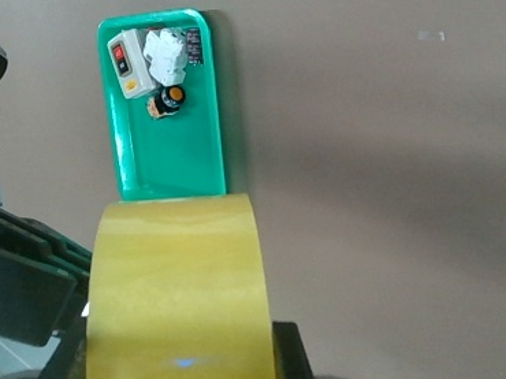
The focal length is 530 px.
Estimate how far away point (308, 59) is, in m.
0.670
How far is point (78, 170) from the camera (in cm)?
112.4
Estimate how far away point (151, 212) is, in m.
0.170
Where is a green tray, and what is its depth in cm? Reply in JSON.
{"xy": [168, 159], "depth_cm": 89.9}
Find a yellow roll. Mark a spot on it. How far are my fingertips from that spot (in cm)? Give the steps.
Where the fingertips would meet: pixel (190, 348), depth: about 16.4 cm
Yellow roll: pixel (181, 341), depth: about 13.6 cm
Forward = object depth - fingertip depth = 13.6 - 16.4 = -2.8 cm
Right of the fingertips: about 0.0 cm
Down from the fingertips: about -1.2 cm
Total distance = sqrt(forward^2 + right^2 + down^2) = sqrt((-2.8)^2 + 0.0^2 + (-1.2)^2) = 3.0 cm
